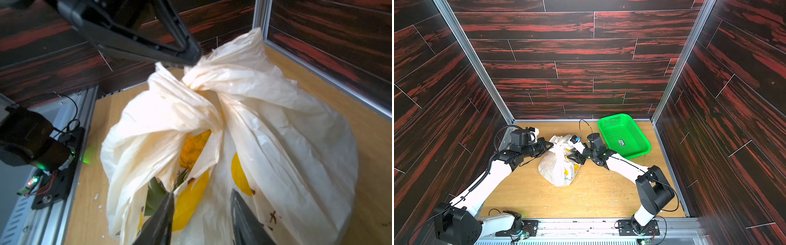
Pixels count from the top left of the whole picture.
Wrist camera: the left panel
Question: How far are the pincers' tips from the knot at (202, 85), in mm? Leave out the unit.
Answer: 75

